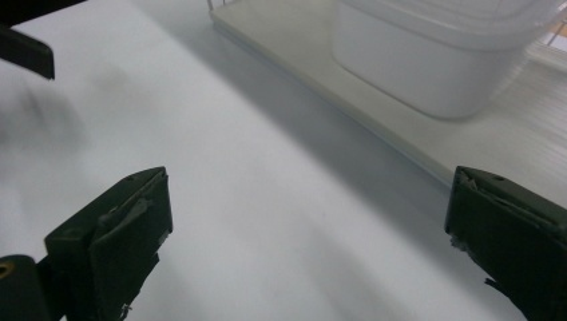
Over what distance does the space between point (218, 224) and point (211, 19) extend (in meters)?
0.23

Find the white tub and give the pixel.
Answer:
(428, 60)

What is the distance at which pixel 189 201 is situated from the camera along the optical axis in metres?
0.19

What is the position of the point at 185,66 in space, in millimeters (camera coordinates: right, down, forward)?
(-91, -88, 270)

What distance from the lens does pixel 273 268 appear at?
158mm

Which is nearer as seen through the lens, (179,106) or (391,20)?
(391,20)

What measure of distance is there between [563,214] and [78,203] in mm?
235

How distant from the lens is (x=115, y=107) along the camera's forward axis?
243 millimetres

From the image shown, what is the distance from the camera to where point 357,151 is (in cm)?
19.8

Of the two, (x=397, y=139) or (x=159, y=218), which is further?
(x=397, y=139)

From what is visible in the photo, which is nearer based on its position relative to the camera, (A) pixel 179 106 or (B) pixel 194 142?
(B) pixel 194 142

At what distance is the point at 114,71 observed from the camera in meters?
0.27

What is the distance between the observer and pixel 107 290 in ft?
0.20

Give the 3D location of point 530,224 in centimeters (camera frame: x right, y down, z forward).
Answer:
(5.6, 1.4, 6.5)

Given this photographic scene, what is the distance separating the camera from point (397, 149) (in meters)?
0.19

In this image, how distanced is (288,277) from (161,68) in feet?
0.73

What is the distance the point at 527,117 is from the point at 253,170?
181 millimetres

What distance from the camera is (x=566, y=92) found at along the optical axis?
194 mm
